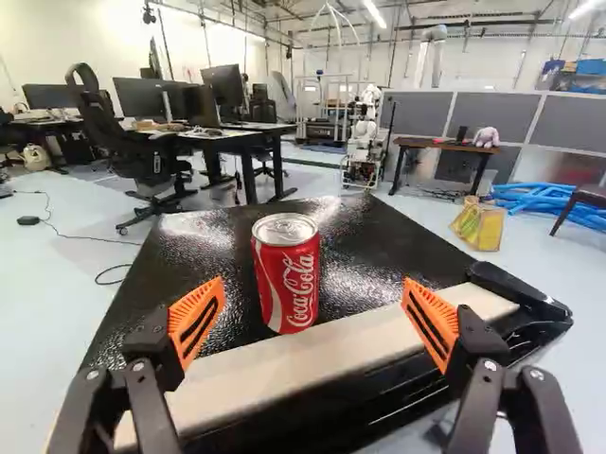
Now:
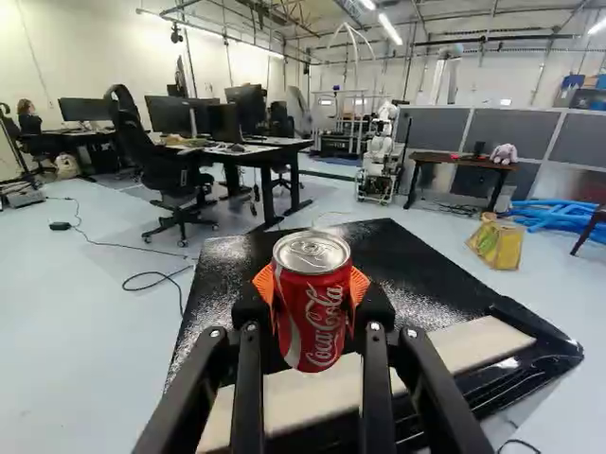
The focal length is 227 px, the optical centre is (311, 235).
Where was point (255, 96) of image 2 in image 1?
[231, 77]
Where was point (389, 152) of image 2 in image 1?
[374, 138]
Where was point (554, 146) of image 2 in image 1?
[534, 129]
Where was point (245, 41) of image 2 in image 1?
[224, 22]
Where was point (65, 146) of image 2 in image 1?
[33, 136]
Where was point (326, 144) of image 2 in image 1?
[311, 131]
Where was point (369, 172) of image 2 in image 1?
[354, 158]
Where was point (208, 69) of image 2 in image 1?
[185, 53]
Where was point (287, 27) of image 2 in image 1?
[267, 9]
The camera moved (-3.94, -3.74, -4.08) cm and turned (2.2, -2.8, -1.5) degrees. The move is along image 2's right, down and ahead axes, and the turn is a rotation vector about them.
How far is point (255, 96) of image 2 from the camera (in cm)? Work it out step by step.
Same point in image 1: (231, 77)
Lens distortion: small
With the camera's turn undone = (231, 77) rotated by (-2.2, 2.8, 1.5) degrees = (249, 90)
Shift in x = 249 − 255 = -6 px, too small to triangulate
Estimated depth ≈ 216.7 cm
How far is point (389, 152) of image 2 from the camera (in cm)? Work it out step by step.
Same point in image 1: (374, 138)
Lens distortion: small
With the camera's turn undone = (374, 138) rotated by (-2.2, 2.8, 1.5) degrees = (387, 149)
Shift in y = 149 − 152 = -3 px, too small to triangulate
Estimated depth ≈ 288.2 cm
